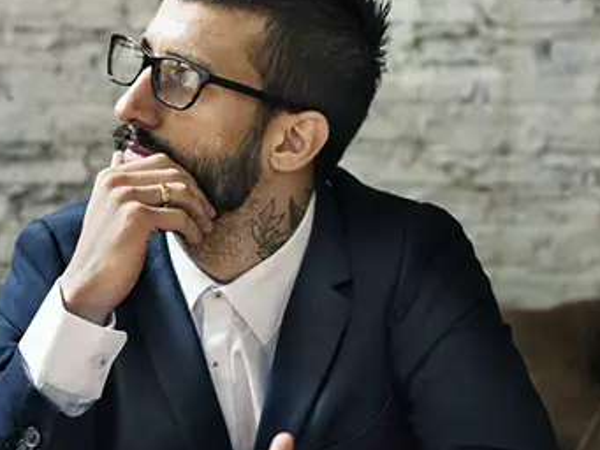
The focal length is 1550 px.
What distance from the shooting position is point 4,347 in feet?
5.96

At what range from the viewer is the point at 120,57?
268 cm

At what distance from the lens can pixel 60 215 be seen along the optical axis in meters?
1.93

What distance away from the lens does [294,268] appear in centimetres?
191

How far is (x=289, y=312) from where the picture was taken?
5.98 ft

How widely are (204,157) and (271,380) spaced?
284 mm

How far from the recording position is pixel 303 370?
1.79 m

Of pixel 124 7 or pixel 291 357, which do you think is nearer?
pixel 291 357

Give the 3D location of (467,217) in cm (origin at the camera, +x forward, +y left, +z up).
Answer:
(265, -28, 1)

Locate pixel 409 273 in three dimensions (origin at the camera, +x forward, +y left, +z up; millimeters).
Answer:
(1847, -129, -57)

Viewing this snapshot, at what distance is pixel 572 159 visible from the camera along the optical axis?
2643 mm

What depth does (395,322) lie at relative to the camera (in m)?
1.82

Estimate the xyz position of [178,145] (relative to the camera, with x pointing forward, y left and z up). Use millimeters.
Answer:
(1871, 147, 97)

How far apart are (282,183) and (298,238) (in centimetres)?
7

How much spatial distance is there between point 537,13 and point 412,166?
332 millimetres

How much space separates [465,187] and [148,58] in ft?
3.05

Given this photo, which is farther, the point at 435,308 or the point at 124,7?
the point at 124,7

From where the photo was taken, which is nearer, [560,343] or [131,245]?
[131,245]

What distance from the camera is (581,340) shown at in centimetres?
237

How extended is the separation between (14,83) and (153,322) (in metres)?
0.97

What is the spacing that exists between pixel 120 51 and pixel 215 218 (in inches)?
34.0
